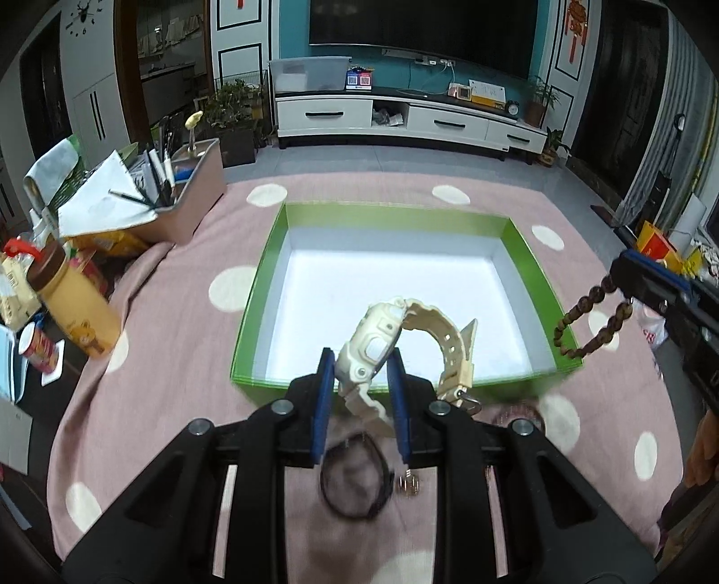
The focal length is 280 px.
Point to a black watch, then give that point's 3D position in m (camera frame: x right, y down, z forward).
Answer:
[354, 481], at (-0.004, 0.156, 0.179)

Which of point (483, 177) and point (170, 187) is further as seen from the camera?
point (483, 177)

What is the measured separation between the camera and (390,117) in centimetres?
160.6

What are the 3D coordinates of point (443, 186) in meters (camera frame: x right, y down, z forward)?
(0.159, -0.187, 0.485)

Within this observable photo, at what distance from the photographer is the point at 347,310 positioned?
28.8cm

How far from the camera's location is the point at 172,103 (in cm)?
212.2

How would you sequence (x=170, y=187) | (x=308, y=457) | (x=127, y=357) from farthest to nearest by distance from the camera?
(x=170, y=187)
(x=127, y=357)
(x=308, y=457)

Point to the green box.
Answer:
[517, 239]

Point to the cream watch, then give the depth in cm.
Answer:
(372,341), 10.4 cm

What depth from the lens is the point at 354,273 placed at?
0.323m

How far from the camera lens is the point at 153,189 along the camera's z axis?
12.23 inches

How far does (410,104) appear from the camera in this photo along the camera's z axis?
1.480m

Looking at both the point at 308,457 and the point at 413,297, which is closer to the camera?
the point at 308,457

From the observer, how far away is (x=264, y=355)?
0.235 metres

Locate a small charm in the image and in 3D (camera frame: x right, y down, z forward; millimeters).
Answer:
(406, 484), at (38, 160, 176)

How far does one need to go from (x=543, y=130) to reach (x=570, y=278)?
2.180 m

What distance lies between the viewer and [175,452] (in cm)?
5.0

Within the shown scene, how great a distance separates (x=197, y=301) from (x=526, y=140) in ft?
7.674

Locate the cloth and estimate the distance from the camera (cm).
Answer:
(170, 324), 26.0 cm

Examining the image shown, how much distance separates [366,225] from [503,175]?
70.85 inches

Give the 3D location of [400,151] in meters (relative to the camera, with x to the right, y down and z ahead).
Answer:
(0.276, -0.902, 1.697)

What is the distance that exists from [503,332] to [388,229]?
0.584 ft
